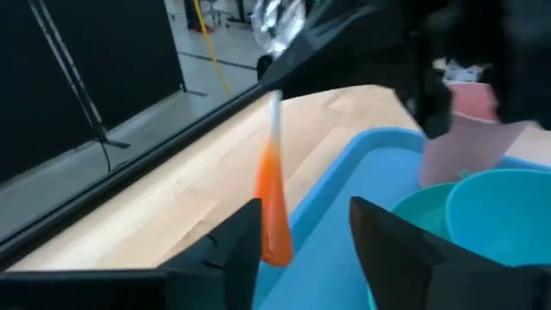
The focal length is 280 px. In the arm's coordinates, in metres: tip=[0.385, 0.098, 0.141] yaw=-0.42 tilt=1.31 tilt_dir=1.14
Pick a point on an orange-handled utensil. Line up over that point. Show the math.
Orange-handled utensil: pixel (275, 202)
Where the gripper would land: below the picture
Error right in the picture ≈ -0.011 m
Error up in the picture ≈ 0.013 m
Picture right, in the arm's axes = (cos(yaw), sin(yaw)) = (cos(-0.42), sin(-0.42)) = (0.913, -0.408)
Picture up, in the arm's axes = (-sin(yaw), cos(yaw)) = (0.408, 0.913)
Move = error right × picture right + error up × picture up = -0.011 × (0.913, -0.408) + 0.013 × (0.408, 0.913) = (-0.005, 0.016) m
New position = tip + move = (0.385, 0.098) + (-0.005, 0.016) = (0.380, 0.114) m
Length of the move = √((-0.005)² + 0.016²) = 0.017 m
Lined up already (within 0.02 m)? 0.017 < 0.02, so yes
